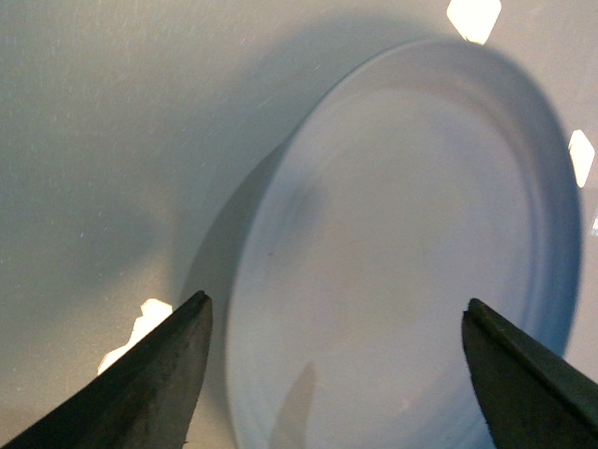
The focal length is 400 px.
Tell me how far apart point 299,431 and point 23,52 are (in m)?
0.142

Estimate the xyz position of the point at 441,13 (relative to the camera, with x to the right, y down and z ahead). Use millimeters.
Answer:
(60, -89, 168)

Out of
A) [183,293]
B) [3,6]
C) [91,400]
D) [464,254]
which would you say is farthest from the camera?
[464,254]

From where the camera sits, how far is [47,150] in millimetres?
101

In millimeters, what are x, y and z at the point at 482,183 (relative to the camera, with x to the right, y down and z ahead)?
(86, -19, 187)

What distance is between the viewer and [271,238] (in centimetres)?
13.2

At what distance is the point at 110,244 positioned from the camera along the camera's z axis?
0.110 meters

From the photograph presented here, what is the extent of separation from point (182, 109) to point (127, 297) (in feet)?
0.185

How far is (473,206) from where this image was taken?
0.186 metres

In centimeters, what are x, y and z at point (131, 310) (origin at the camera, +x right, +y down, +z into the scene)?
(-4.8, 2.5, 11.4)

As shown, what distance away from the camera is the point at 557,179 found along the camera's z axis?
0.662ft

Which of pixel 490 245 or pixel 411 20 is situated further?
pixel 490 245

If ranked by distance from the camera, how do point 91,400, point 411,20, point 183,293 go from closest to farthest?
point 91,400 < point 183,293 < point 411,20

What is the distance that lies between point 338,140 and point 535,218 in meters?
0.131

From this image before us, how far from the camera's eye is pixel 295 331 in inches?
5.46

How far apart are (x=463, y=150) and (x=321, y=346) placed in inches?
4.17

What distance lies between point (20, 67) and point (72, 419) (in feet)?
0.274

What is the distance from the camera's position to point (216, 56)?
12.1cm

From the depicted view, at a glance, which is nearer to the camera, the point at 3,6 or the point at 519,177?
the point at 3,6

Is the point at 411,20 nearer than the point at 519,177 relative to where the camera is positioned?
Yes

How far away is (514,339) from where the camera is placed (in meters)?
0.083

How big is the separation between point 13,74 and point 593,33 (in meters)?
0.306

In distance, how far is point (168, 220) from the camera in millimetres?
118
